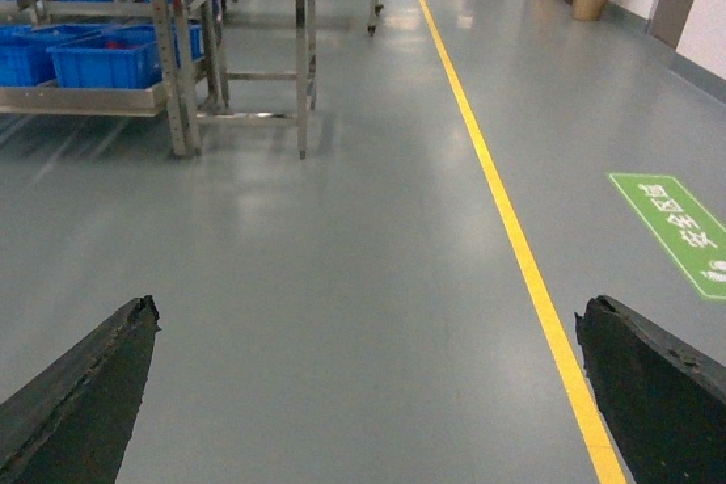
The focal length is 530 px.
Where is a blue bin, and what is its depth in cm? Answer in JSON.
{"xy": [118, 58], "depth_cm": 199.2}
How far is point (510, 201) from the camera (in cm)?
202.9
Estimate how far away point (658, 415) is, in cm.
8.1
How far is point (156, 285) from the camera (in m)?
1.603
